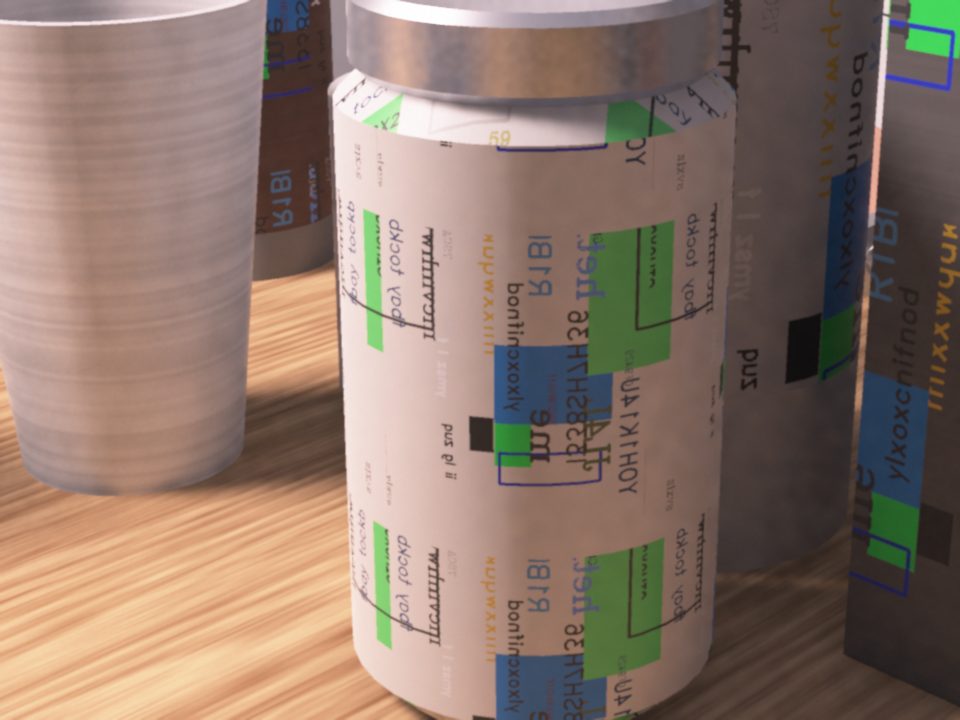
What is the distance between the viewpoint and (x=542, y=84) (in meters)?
0.297

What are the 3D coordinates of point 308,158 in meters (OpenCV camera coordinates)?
(-0.052, -0.061, 0.574)

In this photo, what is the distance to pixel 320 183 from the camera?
582 millimetres

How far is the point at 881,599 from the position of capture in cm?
35.9

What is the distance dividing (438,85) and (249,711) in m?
0.127

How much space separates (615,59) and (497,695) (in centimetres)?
11.4

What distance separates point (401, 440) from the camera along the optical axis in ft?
1.070

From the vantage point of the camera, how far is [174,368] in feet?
1.408

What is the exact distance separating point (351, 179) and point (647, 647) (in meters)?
0.098

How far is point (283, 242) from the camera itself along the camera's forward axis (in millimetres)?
577

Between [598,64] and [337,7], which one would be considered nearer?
[598,64]

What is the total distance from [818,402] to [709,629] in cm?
6.5

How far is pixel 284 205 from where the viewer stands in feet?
1.880

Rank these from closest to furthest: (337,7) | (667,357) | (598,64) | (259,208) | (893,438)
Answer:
(598,64), (667,357), (893,438), (259,208), (337,7)

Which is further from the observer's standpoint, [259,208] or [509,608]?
[259,208]

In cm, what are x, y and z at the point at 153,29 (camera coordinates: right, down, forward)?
(-6.8, -6.8, 39.2)

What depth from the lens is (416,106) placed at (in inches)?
12.05
